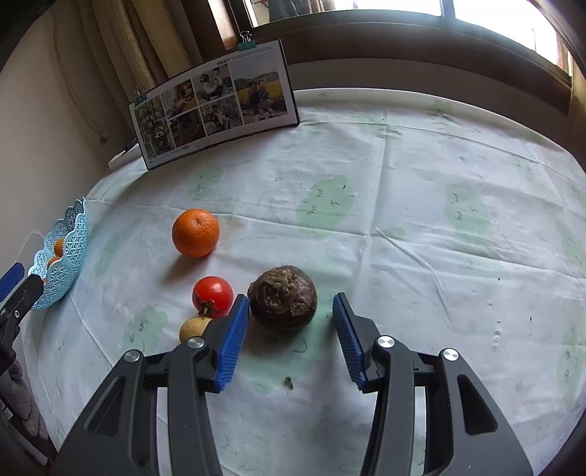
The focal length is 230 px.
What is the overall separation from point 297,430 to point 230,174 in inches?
9.83

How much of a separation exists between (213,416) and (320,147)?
10.54 inches

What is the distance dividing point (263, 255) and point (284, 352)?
72 mm

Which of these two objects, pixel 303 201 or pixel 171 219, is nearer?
pixel 303 201

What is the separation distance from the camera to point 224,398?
0.339 ft

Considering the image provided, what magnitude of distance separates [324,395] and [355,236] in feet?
0.348

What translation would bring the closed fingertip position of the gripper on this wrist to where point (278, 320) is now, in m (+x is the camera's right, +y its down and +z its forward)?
(-0.007, 0.004, -0.018)

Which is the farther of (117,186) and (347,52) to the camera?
(347,52)

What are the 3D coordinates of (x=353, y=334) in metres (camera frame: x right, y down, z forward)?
(0.025, 0.037, 0.083)

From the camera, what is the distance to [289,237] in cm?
16.9

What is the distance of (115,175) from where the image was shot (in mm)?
427

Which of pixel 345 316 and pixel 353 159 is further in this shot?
pixel 353 159

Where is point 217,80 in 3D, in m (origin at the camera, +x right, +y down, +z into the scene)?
(-0.111, -0.244, 0.264)

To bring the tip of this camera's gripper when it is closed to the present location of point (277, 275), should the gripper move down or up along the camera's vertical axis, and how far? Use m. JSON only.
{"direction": "up", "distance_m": 0.018}

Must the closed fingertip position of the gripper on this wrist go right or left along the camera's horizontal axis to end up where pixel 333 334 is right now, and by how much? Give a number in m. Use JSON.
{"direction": "right", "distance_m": 0.022}

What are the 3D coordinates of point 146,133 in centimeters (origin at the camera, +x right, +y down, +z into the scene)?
(-26.2, -19.6, 31.2)

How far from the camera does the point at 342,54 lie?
45.9cm

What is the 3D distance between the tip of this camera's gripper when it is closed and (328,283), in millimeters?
26

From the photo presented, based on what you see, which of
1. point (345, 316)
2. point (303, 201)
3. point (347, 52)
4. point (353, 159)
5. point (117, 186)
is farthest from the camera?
point (347, 52)

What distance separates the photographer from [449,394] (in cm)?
4.4

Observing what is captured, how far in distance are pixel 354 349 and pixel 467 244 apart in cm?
12.1

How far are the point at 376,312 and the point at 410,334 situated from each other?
0.078ft

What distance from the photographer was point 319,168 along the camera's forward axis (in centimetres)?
21.5

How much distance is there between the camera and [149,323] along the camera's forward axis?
145 mm

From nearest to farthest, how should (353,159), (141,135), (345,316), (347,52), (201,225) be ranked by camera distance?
(345,316)
(201,225)
(353,159)
(141,135)
(347,52)

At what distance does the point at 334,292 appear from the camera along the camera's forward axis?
133 millimetres

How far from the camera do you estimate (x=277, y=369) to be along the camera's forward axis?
0.362 ft
